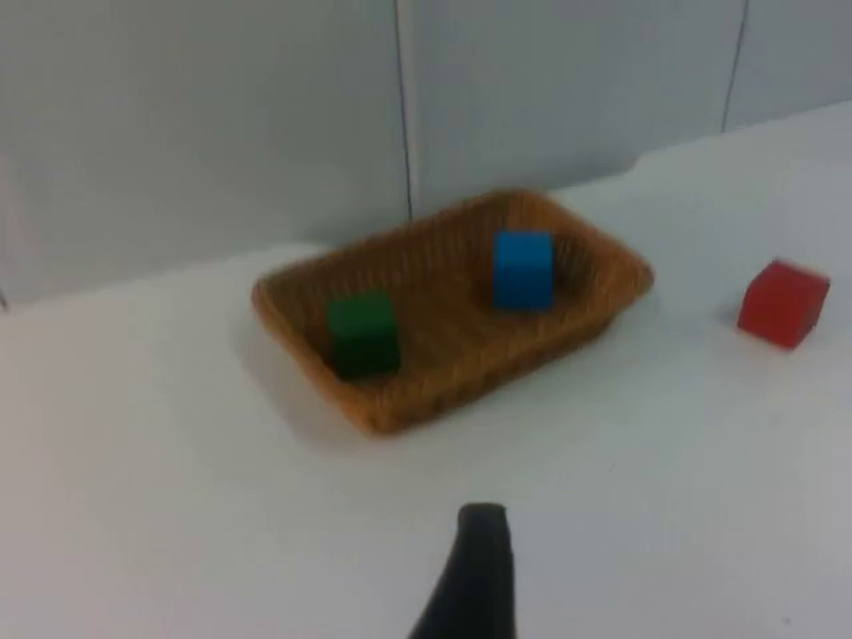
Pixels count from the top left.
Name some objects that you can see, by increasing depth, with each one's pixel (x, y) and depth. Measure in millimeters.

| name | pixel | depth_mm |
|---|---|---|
| green cube | [364, 328] | 614 |
| red cube | [784, 302] | 651 |
| blue cube | [523, 261] | 676 |
| brown wicker basket | [434, 270] | 745 |

